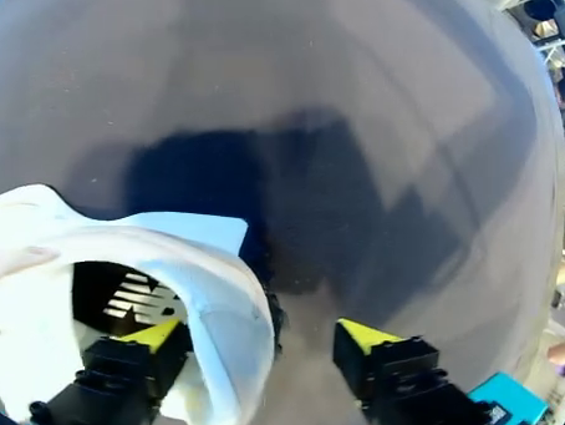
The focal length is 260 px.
1. Find the depth of pixel x=177, y=263.
1. 0.04 m
2. 0.09 m
2. 0.09 m
2. Depth estimate for pixel x=341, y=45, please.
1. 0.04 m
2. 0.18 m
3. 0.09 m
4. 0.02 m
2. 0.18 m
3. Is pixel x=366, y=110 further back in the scene than pixel x=88, y=208?
1. No
2. Yes
2. Yes
4. Does pixel x=187, y=36 or pixel x=121, y=283 sit farther from the camera?
1. pixel x=121, y=283
2. pixel x=187, y=36
2. pixel x=187, y=36
5. Straight-line distance, pixel x=88, y=208 to pixel x=121, y=283?
1. 0.07 m
2. 0.04 m
1. 0.07 m
6. Check: pixel x=349, y=277 nearer than 0.09 m to camera?
1. No
2. Yes
1. No
